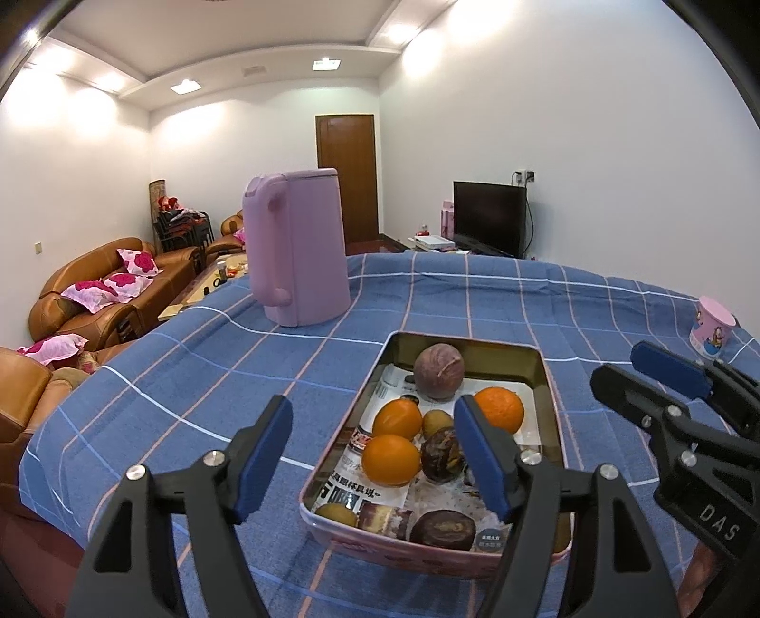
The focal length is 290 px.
**If a reach ended at the pink kettle at pixel [291, 213] instead of the purple fruit at pixel [439, 368], which way must the arm go to fix it, left or right?
A: right
B: left**
A

**Which side of the pink kettle at pixel [291, 213] needs a block so the purple fruit at pixel [439, 368] can't slide sideways into it, left or right, from the camera's view?
A: left
B: right**
B

**Is this statement false or true: the purple fruit at pixel [439, 368] is smaller than the pink kettle at pixel [291, 213] in real life?
A: false
B: true**
B

